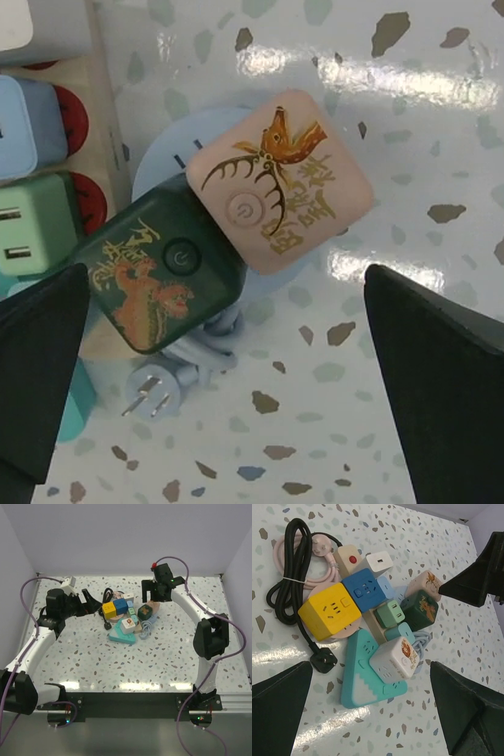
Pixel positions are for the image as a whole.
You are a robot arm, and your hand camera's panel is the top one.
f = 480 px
the dark green cube seen at <153, 273> aperture needed (millimetres) = 59
the green plug seen at <32, 225> z distance from camera (millimetres) = 209
